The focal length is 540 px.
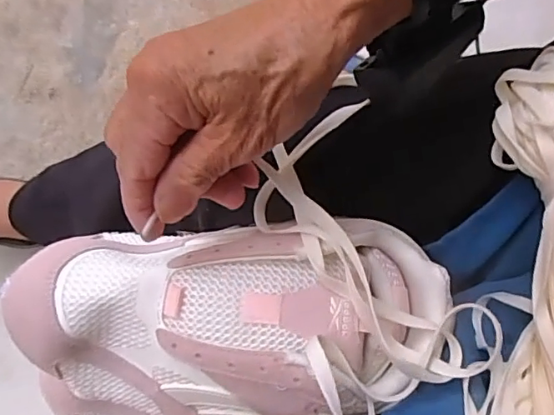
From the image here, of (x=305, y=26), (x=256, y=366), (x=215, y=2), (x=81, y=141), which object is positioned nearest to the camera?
(x=305, y=26)

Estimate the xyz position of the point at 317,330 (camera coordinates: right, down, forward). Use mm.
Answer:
(21, 65, 282)

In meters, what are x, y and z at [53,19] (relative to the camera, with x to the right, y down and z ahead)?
(-0.294, -0.249, 0.753)

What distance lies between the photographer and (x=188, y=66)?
0.21m

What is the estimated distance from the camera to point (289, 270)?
0.29m

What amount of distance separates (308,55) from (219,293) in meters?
0.14

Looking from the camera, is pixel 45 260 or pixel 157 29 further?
pixel 157 29

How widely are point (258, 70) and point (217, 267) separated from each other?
0.400 ft

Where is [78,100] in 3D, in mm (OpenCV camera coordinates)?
(-268, -145, 767)

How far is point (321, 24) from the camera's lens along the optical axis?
211 millimetres

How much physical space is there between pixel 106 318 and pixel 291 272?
101 millimetres

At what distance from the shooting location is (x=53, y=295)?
0.29m

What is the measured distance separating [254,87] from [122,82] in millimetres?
643

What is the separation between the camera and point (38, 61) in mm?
771

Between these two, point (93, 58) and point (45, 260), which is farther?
point (93, 58)

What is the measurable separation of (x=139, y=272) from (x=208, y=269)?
0.04 m

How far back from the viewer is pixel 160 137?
225 mm

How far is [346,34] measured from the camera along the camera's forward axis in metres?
0.21

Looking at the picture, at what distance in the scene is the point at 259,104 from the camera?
21.6 cm

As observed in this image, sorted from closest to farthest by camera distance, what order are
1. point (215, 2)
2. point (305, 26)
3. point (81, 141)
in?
point (305, 26), point (81, 141), point (215, 2)

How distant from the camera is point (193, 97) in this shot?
0.21 metres

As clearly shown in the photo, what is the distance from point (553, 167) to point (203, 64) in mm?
176

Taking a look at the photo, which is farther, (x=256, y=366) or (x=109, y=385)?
(x=109, y=385)
